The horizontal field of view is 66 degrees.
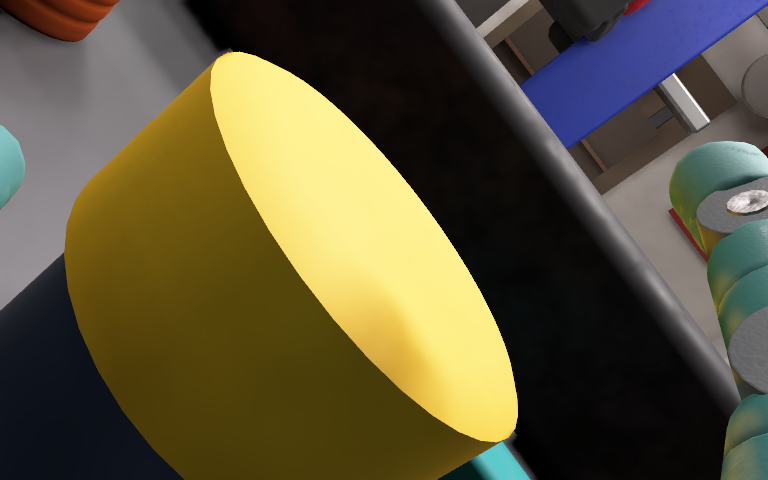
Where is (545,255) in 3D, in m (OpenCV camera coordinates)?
(0.159, 0.015, 0.582)

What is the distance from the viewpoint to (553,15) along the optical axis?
349.8cm

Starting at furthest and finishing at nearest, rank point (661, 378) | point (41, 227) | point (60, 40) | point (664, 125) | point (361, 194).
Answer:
1. point (664, 125)
2. point (661, 378)
3. point (60, 40)
4. point (41, 227)
5. point (361, 194)

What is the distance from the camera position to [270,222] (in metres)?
0.111

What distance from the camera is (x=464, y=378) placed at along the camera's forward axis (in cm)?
13.6

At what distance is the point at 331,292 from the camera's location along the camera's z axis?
0.365 feet

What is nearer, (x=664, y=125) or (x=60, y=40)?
(x=60, y=40)

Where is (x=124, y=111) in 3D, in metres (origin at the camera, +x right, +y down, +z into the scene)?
(-0.171, -0.085, 0.390)

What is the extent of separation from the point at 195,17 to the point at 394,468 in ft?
1.993

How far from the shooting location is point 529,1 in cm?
469.4

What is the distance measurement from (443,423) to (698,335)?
1.781 feet

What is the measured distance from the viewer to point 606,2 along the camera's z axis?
2.549 meters

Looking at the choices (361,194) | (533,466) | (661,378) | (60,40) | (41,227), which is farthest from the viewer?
(533,466)

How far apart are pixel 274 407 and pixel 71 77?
32.8cm

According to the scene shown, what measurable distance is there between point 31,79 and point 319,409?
0.307m

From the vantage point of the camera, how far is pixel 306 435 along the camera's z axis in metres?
0.119

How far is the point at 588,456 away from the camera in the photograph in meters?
0.602

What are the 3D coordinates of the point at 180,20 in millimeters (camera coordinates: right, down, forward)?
(-200, -216, 583)

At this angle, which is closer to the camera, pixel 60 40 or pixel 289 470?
pixel 289 470

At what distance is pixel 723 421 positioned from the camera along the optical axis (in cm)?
56.7

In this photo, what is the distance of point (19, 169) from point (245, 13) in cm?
55.8

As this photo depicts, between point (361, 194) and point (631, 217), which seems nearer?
point (361, 194)

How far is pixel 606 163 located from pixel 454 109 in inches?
157.21
